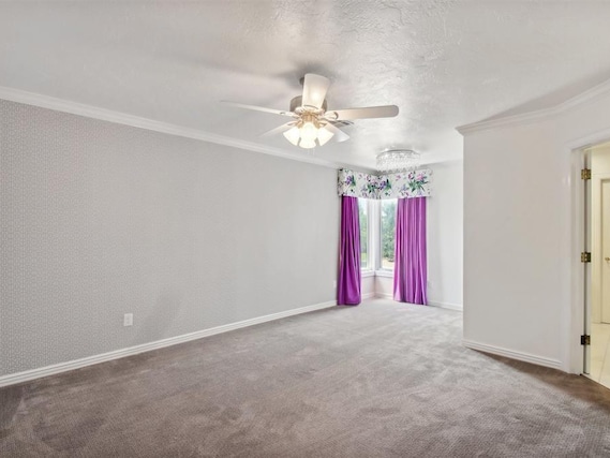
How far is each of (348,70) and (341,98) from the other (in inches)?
19.6

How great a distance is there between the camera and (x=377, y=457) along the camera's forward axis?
2.01 metres

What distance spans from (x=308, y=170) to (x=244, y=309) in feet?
7.71

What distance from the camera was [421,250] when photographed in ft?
20.2

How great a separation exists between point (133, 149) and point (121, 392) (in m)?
2.33

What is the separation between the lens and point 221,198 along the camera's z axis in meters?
4.41

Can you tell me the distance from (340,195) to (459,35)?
407 centimetres

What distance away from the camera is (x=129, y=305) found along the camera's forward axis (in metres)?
3.65

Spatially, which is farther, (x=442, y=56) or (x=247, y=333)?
(x=247, y=333)

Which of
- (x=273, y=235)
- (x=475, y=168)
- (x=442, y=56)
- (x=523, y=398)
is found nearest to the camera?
(x=442, y=56)

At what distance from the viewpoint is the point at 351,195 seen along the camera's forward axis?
6.18 m

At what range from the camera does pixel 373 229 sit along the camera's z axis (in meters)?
7.11

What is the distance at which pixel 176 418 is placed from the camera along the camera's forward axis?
2420mm

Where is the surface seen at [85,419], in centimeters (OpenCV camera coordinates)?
(-150, 130, 239)

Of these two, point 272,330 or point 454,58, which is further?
point 272,330

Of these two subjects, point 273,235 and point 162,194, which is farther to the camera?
point 273,235

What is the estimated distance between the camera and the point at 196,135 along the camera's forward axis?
4.14 meters

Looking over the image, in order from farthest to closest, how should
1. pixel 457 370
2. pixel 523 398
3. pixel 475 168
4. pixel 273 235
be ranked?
pixel 273 235
pixel 475 168
pixel 457 370
pixel 523 398

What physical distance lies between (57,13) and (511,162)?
12.7 feet

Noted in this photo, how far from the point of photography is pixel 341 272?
6091 millimetres

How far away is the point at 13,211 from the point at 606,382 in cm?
525

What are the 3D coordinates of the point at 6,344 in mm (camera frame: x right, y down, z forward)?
(-2484, 965, 2930)

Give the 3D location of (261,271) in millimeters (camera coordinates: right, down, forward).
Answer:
(-612, 598, 4882)
